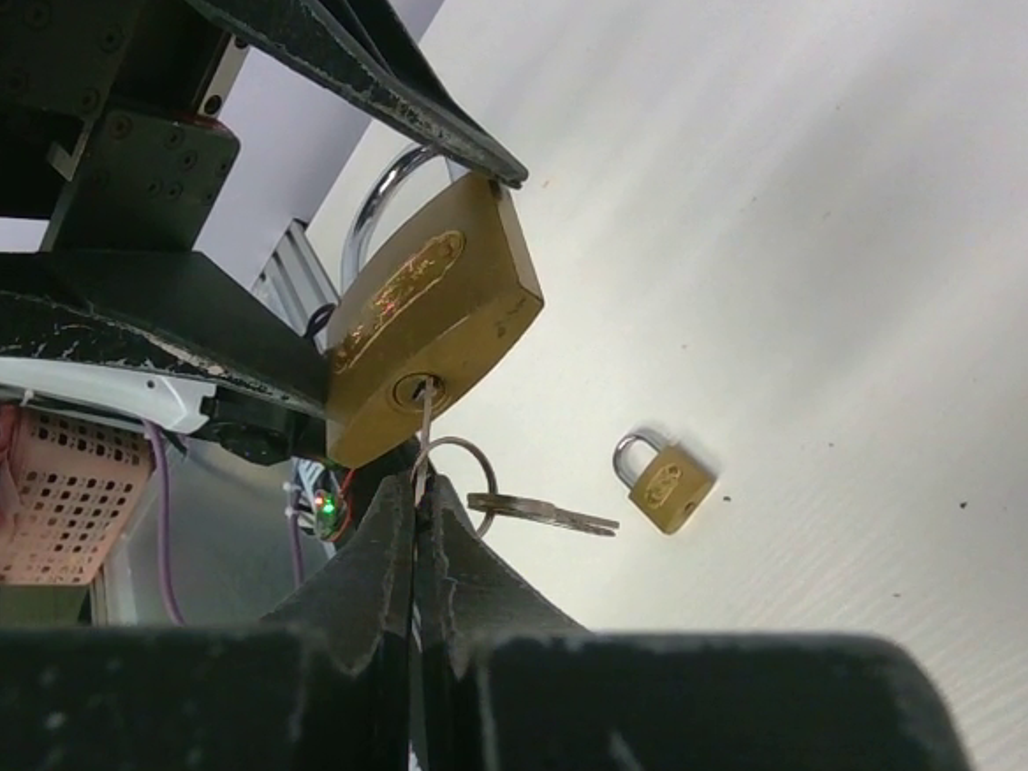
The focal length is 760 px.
need width of the brass padlock seen at [442, 303]
A: 2.6 inches
B: 1.9 inches
C: 3.7 inches
D: 1.3 inches
Answer: A
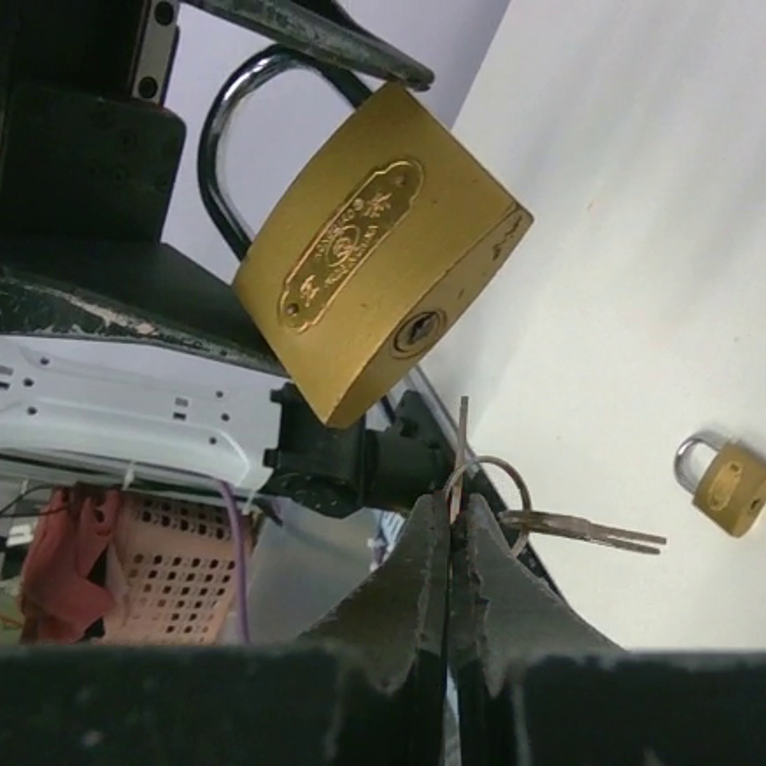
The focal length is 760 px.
need width of the larger padlock seen at [390, 235]
A: 1.4 inches
B: 2.5 inches
C: 0.7 inches
D: 4.6 inches
Answer: B
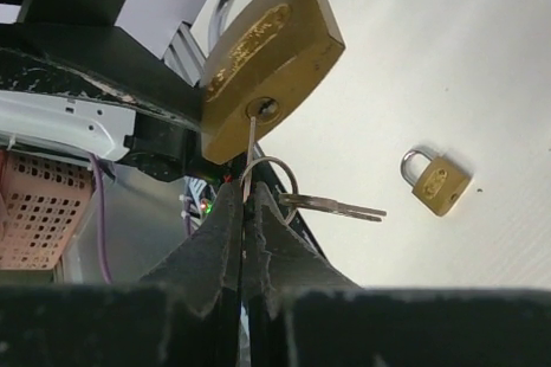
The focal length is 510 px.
need width of the padlock seen at [439, 186]
A: 0.2 inches
B: 0.7 inches
C: 0.4 inches
D: 1.5 inches
Answer: D
